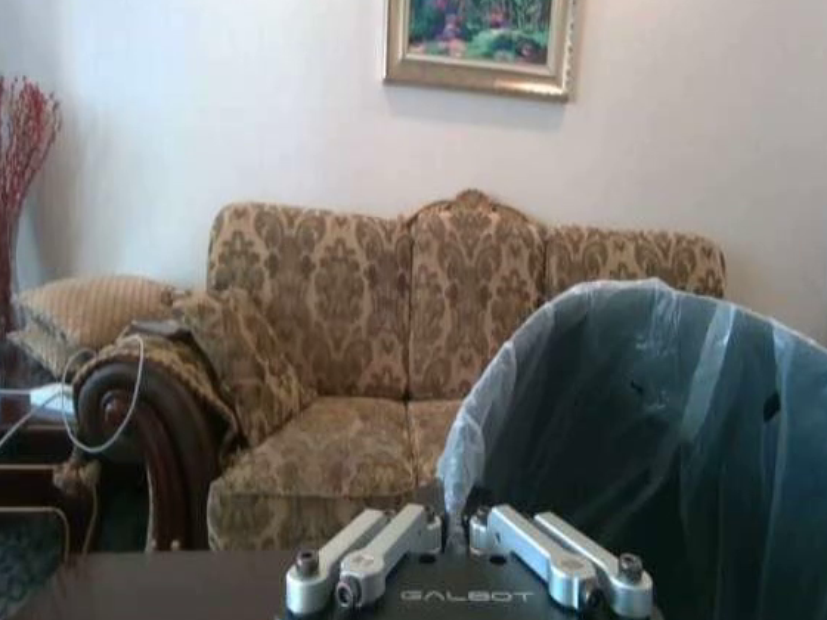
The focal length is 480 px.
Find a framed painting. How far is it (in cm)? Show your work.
Position in the image: (482, 36)
Edges: (387, 35), (571, 41)
Size in pixels = √((571 − 387)² + (41 − 35)²) = 184 px
Physical size ≈ 79.0 cm
Depth = focal length × physical size ÷ size in pixels = 480 × 79.0 ÷ 184 = 206.1 cm
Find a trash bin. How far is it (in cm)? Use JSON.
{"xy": [665, 417], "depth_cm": 28.4}
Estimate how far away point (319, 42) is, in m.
1.98
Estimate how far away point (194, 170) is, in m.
1.99
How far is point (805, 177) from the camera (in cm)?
226.9
